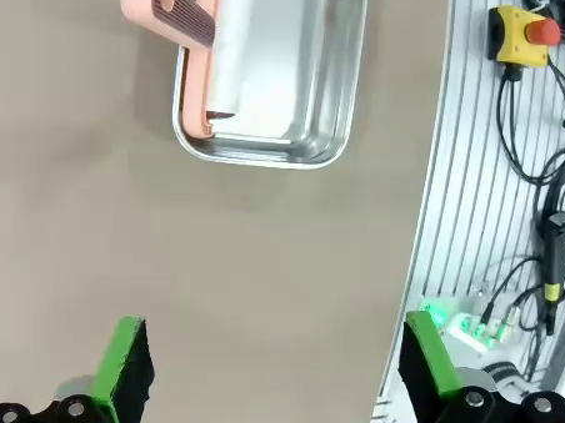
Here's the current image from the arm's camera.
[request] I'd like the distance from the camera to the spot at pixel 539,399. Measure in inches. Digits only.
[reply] 3.6
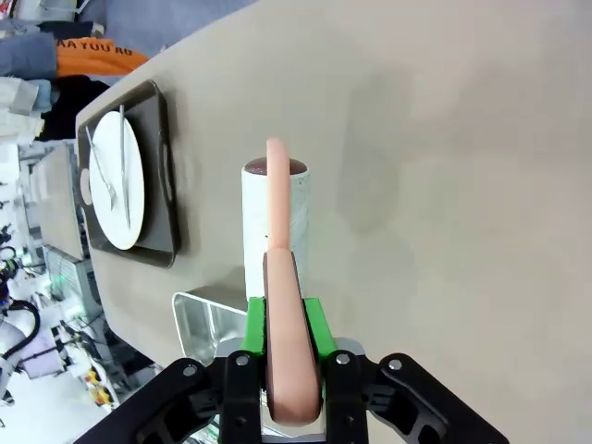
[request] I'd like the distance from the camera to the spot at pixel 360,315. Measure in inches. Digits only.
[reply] 13.2
